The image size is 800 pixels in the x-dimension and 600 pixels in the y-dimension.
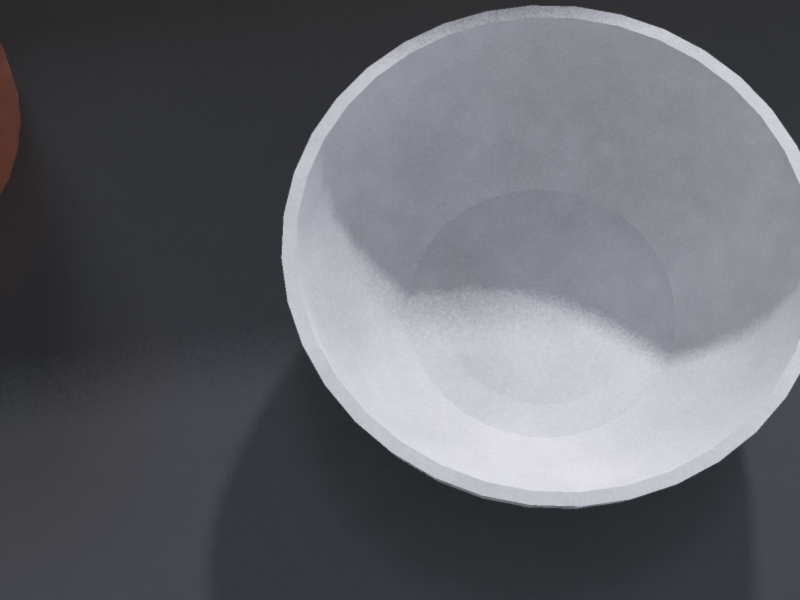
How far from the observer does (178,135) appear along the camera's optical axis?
0.49 m

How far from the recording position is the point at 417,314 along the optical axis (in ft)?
1.53

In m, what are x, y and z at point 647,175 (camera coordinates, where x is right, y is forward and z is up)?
(0.058, 0.473, 0.029)

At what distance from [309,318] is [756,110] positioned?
0.11 metres

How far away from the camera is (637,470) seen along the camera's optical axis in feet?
1.43

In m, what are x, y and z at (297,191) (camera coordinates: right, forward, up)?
(-0.022, 0.436, 0.023)

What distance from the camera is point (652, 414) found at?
0.45 metres

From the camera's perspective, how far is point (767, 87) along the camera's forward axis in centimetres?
49.6

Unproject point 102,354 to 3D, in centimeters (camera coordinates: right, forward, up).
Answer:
(-6.9, 46.8, -1.3)

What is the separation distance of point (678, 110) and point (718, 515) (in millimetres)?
92

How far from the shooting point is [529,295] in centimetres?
47.0

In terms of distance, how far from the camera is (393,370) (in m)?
0.46

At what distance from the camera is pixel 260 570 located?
1.473ft

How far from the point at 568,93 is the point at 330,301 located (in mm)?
76

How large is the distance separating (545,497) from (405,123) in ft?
0.33

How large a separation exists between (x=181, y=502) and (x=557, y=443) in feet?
0.28

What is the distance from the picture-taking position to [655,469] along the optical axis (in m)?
0.43

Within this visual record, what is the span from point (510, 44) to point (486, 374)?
7.5 cm
